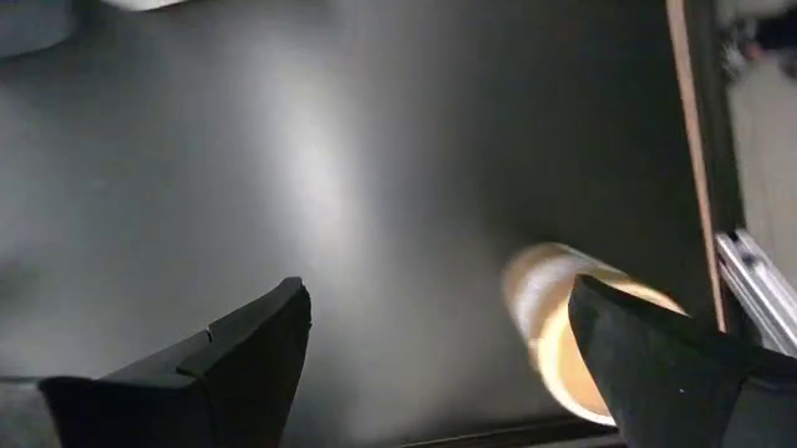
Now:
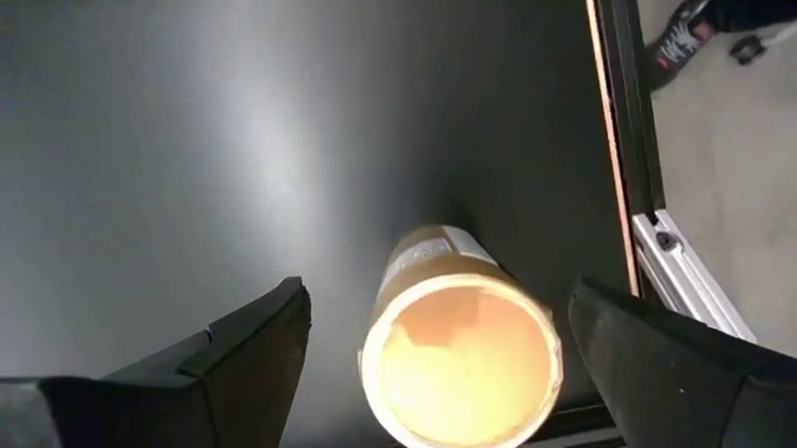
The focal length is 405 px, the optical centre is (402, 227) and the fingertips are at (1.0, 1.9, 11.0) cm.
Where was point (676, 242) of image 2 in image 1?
[760, 261]
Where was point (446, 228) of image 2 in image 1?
[560, 245]
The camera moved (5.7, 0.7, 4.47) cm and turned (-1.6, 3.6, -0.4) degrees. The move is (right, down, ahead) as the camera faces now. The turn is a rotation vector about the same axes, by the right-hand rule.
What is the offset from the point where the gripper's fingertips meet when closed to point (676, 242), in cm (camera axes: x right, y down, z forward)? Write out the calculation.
Match in image 1: (760, 261)
Lens distortion: too large to triangulate
Depth ~ 21.5 cm
Right of the camera ~ 14.8 cm
Down from the camera ~ 0.8 cm
Offset = (right, down, depth) - fingertips = (14.8, 0.8, 21.5) - (1.0, 1.9, 11.0) = (13.8, -1.1, 10.5) cm
Between the fingers? no
